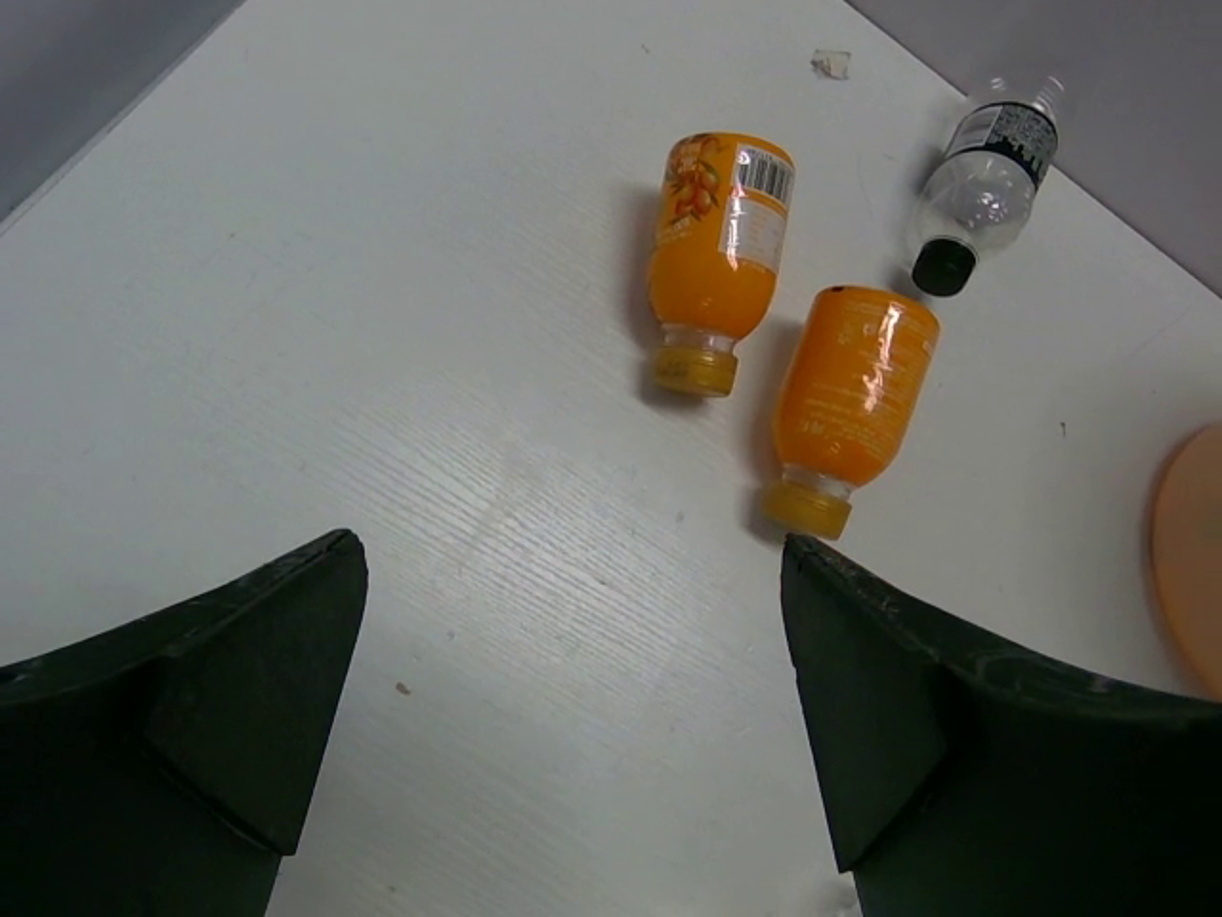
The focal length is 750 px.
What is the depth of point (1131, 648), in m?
0.431
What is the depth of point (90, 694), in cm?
7.2
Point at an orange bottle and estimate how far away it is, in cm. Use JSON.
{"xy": [718, 239], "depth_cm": 34.0}
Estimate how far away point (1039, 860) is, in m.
0.064
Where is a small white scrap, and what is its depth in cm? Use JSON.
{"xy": [829, 65], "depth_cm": 46.2}
